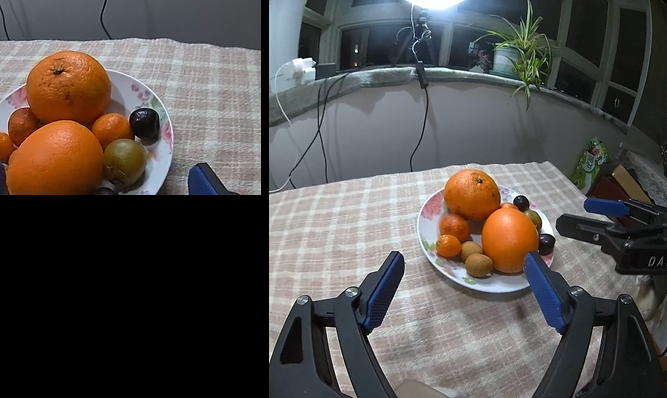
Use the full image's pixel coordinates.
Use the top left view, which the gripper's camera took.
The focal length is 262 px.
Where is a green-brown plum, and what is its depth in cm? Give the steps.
Position in the image: (125, 162)
Opposite edges: (106, 179), (141, 145)
Size in the image = √((141 - 106)² + (179 - 145)²) = 49 px
Actual size ≈ 3.4 cm
Depth = focal length · actual size / size in the image = 262 · 3.4 / 49 = 18.2 cm
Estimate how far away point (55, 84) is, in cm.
20.4
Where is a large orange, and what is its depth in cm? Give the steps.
Position in the image: (68, 88)
Opposite edges: (25, 84), (111, 92)
Size in the image = √((111 - 25)² + (92 - 84)²) = 86 px
Actual size ≈ 7.3 cm
Depth = focal length · actual size / size in the image = 262 · 7.3 / 86 = 22.2 cm
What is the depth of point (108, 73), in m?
0.259
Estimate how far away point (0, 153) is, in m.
0.212
